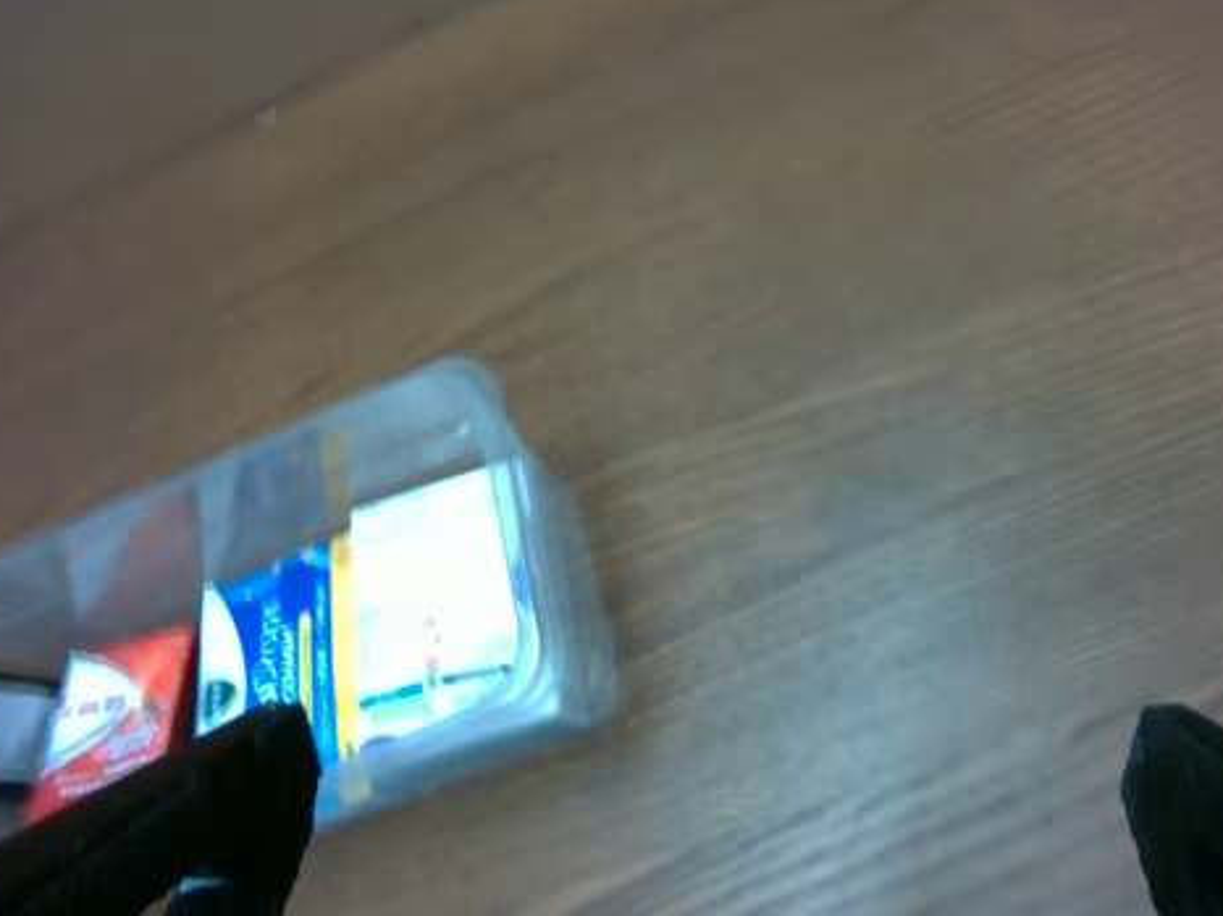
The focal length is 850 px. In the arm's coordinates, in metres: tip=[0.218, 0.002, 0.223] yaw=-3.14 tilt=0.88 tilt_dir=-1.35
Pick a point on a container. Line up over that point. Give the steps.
Container: pixel (101, 583)
Going straight down, the gripper lands at: (880, 801)
Offset right in the image ≈ -0.326 m
Offset up in the image ≈ 0.085 m
Image right, in the arm's axes = (cos(yaw), sin(yaw)) = (cos(-3.14), sin(-3.14)) = (-1.000, -0.002)
Image up, in the arm's axes = (-sin(yaw), cos(yaw)) = (0.002, -1.000)
Move = offset right × image right + offset up × image up = -0.326 × (-1.000, -0.002) + 0.085 × (0.002, -1.000) = (0.326, -0.084) m
Target = tip + move = (0.218, 0.002) + (0.326, -0.084) = (0.544, -0.082) m
Distance to move = √(0.326² + (-0.084)²) = 0.337 m
Already lined up (within 0.02 m)? 0.337 ≥ 0.02, so no
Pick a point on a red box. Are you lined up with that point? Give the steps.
Red box: pixel (124, 707)
Going straight down, the gripper lands at: (880, 801)
Offset right in the image ≈ -0.317 m
Offset up in the image ≈ 0.035 m
Image right, in the arm's axes = (cos(yaw), sin(yaw)) = (cos(-3.14), sin(-3.14)) = (-1.000, -0.002)
Image up, in the arm's axes = (-sin(yaw), cos(yaw)) = (0.002, -1.000)
Move = offset right × image right + offset up × image up = -0.317 × (-1.000, -0.002) + 0.035 × (0.002, -1.000) = (0.317, -0.034) m
Target = tip + move = (0.218, 0.002) + (0.317, -0.034) = (0.535, -0.032) m
Distance to move = √(0.317² + (-0.034)²) = 0.319 m
Lined up (within 0.02 m)? 0.319 ≥ 0.02, so no
